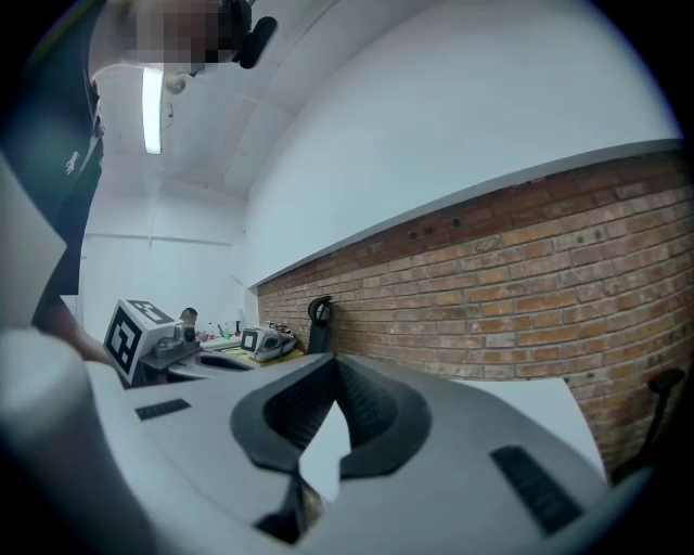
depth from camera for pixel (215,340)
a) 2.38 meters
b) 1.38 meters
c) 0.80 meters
b) 1.38 meters
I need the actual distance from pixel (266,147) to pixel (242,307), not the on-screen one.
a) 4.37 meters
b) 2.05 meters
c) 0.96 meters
b) 2.05 meters
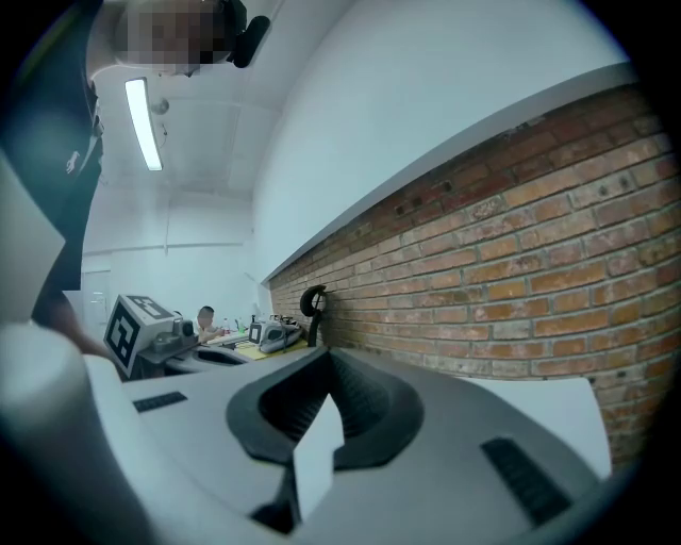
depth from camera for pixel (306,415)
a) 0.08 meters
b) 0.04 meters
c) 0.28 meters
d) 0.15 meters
a) 0.08 meters
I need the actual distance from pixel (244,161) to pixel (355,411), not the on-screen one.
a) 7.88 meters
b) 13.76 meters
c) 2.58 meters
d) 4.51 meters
c) 2.58 meters
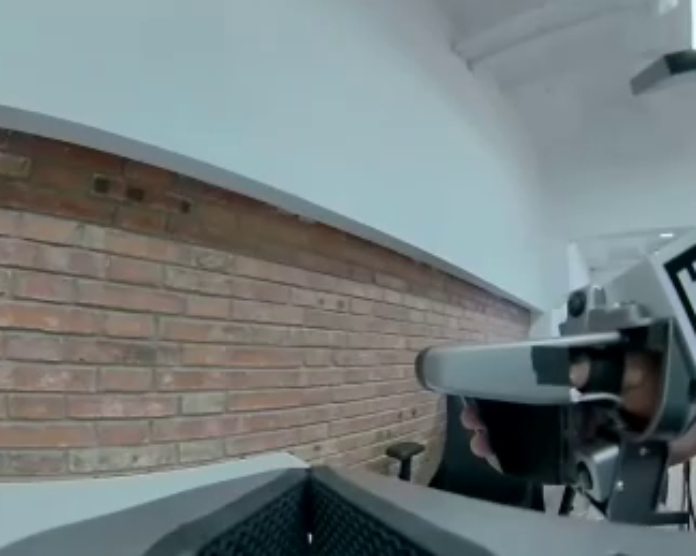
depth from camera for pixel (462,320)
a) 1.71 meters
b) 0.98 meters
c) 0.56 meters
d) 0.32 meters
a) 1.71 meters
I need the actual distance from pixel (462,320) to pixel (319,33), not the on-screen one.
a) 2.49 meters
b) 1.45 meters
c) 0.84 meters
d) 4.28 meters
b) 1.45 meters
